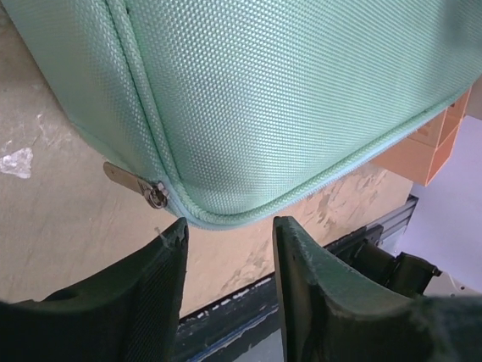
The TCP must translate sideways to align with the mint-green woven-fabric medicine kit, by 0.4 centimetres to the right.
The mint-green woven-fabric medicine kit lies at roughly 12.6 centimetres from the camera.
